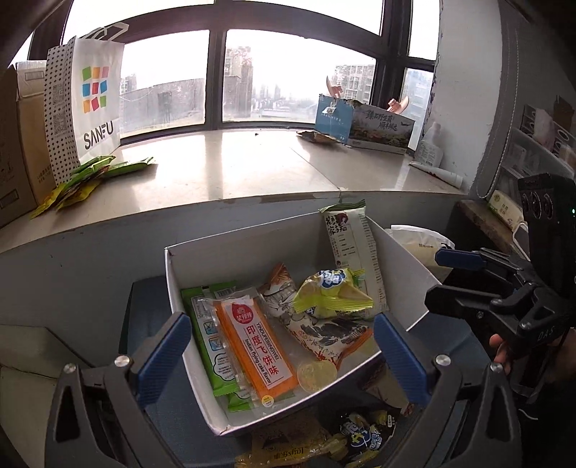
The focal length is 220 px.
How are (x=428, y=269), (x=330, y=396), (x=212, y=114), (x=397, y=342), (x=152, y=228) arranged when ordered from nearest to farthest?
(x=397, y=342) → (x=330, y=396) → (x=152, y=228) → (x=428, y=269) → (x=212, y=114)

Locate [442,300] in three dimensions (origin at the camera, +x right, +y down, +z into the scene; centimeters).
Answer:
(9.9, 3.2, 11.0)

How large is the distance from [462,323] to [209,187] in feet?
1.76

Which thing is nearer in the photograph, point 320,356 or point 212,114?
point 320,356

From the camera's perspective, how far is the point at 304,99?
0.74m

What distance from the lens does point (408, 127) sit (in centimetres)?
65.0

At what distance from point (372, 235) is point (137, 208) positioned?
1.135 feet

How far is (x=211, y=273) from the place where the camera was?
0.939 ft

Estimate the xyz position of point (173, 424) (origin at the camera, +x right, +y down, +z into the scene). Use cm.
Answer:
(-13.2, 20.8, 17.7)

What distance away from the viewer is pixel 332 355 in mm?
242

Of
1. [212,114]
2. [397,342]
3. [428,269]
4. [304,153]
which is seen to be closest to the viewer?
[397,342]

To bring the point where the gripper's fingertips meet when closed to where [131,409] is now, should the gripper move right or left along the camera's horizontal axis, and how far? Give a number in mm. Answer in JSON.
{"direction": "left", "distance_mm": 44}

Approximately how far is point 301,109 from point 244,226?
2.270 ft

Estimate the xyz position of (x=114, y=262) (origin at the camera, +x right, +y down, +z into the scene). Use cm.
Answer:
(-28.5, 2.2, 29.2)

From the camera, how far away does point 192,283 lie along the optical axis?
28.2 cm

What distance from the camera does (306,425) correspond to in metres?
0.17

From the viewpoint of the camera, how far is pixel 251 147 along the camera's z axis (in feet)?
1.69

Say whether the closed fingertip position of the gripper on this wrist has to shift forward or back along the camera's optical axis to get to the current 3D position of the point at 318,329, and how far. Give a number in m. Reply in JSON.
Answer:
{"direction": "forward", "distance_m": 0.116}

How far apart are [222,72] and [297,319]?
792mm

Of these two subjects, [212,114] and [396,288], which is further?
[212,114]

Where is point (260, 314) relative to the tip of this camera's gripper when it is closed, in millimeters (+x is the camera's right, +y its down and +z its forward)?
(-29, 44, 131)

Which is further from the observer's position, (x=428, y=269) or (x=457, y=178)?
(x=457, y=178)

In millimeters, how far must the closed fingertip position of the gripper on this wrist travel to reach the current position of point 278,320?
158

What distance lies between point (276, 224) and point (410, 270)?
0.20 metres

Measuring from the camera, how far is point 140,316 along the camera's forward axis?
0.28 metres

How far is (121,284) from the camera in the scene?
0.32 meters

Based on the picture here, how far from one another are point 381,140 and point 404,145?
137mm
